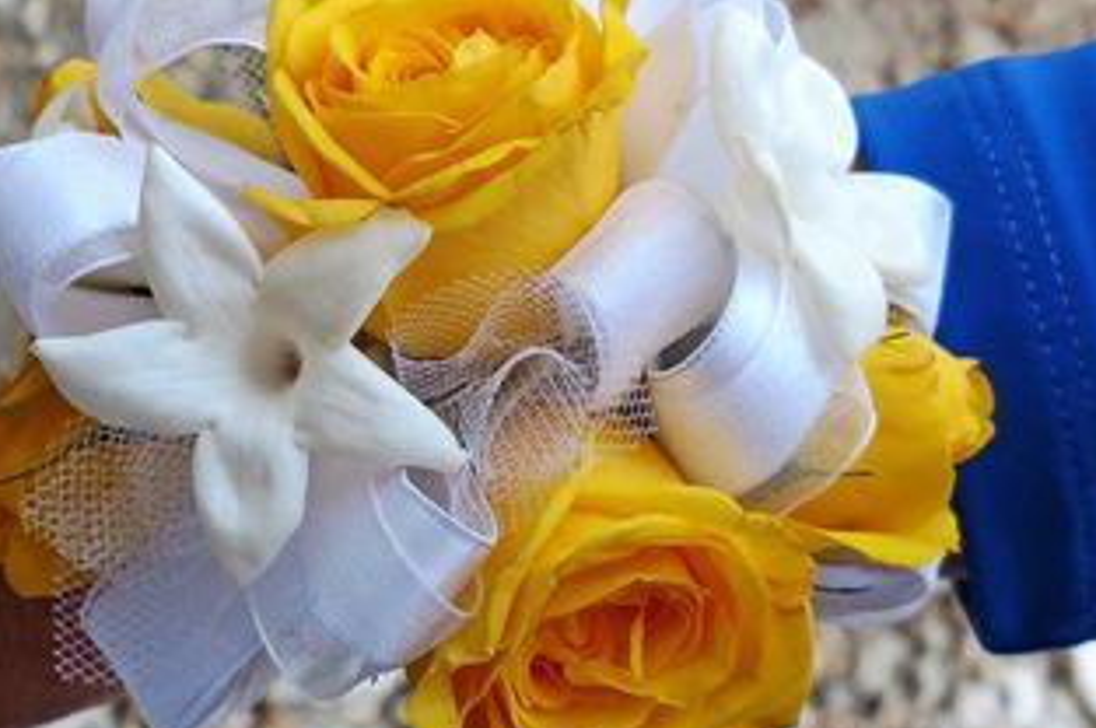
- How far is it from the white stephanotis flower located at <253, 362> over to the floral bouquet located at <463, 334> (centimeters)? Just the number.
= 2.9
- Quick one: depth of the spot at pixel <463, 404> (centimeters)? Just the number.
= 46.4
- So is the white stephanotis flower located at <253, 362> further from the camera than 30 cm, would you say? Answer yes or no.
= yes
- Distance from the spot at pixel <236, 670> to the spot at pixel <463, 404> (centimeters)? Just the number.
= 5.3
- I'd like the distance from the camera to the floral bouquet located at <463, 334>. Give it in centimeters. Just the number.
= 46.1
- Please report the distance between the lens and the spot at pixel <194, 316>. Give it in centimeters. Just the number.
= 45.1
- What depth does the camera see the spot at pixel <36, 519> at (centimeters)? Just the number.
= 48.8
- Quick one: depth of the spot at pixel <236, 670> (centimeters)? Just the number.
= 48.7
